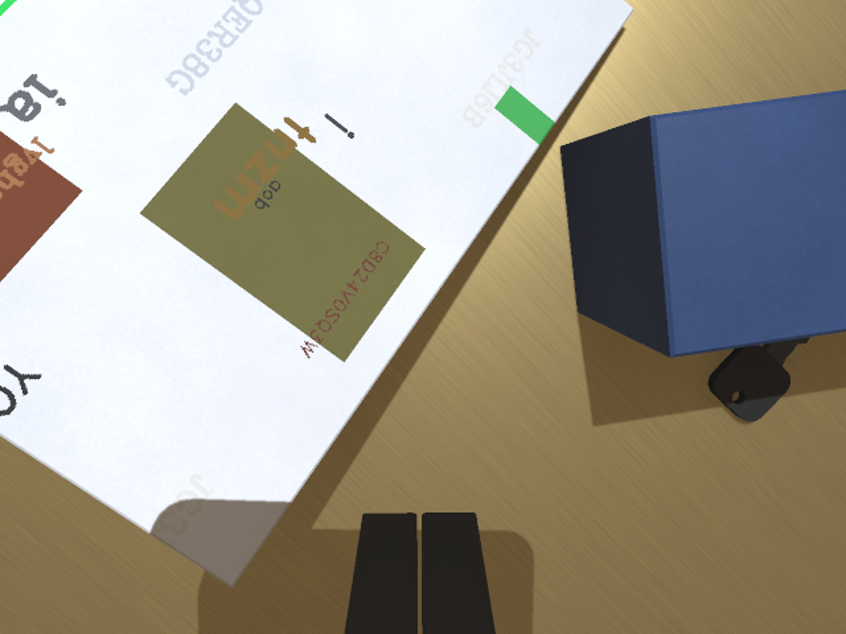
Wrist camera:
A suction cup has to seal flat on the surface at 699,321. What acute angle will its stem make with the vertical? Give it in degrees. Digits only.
0
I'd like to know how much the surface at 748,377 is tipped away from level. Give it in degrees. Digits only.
0
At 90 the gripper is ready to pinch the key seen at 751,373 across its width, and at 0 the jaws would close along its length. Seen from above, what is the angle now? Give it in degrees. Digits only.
47
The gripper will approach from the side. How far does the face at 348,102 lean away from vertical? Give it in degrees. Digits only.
70
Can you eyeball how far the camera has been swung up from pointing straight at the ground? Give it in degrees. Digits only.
9
